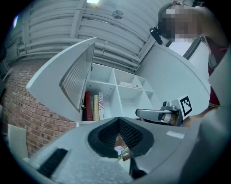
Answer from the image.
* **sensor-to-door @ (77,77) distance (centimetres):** 19
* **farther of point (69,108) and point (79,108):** point (79,108)
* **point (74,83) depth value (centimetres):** 16
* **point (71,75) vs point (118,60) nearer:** point (71,75)
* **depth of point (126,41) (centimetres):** 114
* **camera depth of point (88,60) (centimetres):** 32
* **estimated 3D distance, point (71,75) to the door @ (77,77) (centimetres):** 6
